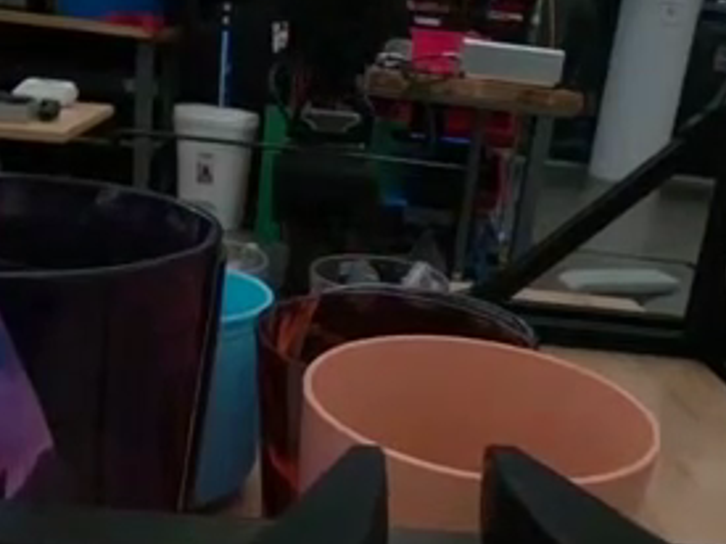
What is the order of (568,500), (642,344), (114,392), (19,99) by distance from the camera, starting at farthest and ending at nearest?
(19,99)
(642,344)
(114,392)
(568,500)

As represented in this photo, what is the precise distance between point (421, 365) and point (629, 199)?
1.900 ft

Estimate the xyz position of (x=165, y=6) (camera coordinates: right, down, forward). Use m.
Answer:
(-1.138, -1.516, 5.068)

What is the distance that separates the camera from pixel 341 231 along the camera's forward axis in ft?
2.421

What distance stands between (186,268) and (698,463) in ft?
1.631

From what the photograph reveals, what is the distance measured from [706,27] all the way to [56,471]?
5642 mm

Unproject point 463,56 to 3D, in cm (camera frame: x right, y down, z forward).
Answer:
(29.8, -63.1, 259.2)

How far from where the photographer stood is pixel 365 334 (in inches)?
12.03

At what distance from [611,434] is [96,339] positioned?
0.113m

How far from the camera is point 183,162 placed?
4.999 m

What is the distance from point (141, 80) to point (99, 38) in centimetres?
37.7

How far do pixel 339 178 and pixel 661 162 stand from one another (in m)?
0.281

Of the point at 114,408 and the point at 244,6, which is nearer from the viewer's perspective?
the point at 114,408

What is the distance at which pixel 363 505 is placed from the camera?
0.084m

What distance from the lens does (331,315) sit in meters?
0.300

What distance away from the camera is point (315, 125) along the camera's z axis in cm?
69.0

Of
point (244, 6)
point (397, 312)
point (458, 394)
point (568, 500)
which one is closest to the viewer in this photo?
point (568, 500)

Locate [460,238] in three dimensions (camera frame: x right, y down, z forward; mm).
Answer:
(400, -129, 3520)

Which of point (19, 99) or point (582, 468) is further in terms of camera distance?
point (19, 99)

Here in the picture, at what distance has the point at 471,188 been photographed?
3.483 meters

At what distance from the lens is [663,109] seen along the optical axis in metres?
5.270

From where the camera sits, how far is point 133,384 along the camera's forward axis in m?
0.166
